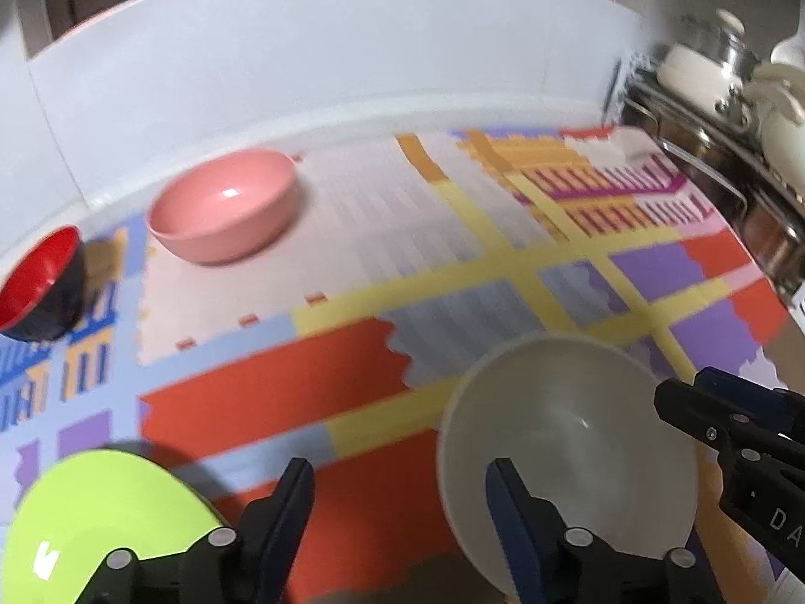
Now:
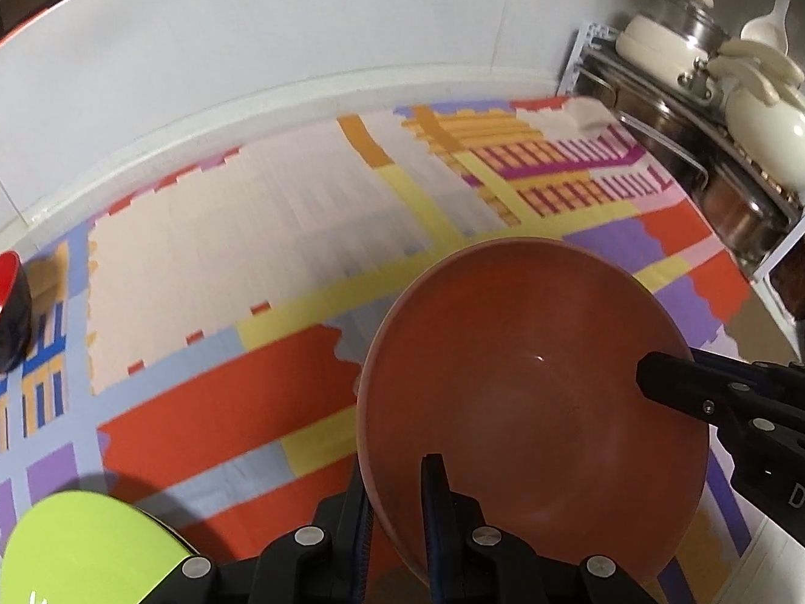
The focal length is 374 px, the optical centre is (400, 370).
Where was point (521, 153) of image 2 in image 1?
[569, 178]
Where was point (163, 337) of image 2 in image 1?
[217, 318]
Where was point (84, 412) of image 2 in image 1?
[127, 381]
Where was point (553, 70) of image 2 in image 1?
[599, 100]
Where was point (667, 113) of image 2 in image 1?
[707, 142]
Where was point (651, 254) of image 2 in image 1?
[693, 276]
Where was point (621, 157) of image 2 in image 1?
[664, 186]
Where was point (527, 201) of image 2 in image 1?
[575, 221]
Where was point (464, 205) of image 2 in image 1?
[515, 221]
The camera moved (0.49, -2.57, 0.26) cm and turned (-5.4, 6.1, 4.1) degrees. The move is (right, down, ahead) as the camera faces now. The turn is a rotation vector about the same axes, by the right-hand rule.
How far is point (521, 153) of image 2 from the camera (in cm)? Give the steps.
Same point in image 1: (569, 178)
Lens distortion: too large to triangulate
Depth by eye ≈ 34.8 cm
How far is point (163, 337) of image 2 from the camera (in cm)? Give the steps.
Same point in image 1: (217, 318)
Lens distortion: too large to triangulate
Depth by eye ≈ 22.0 cm
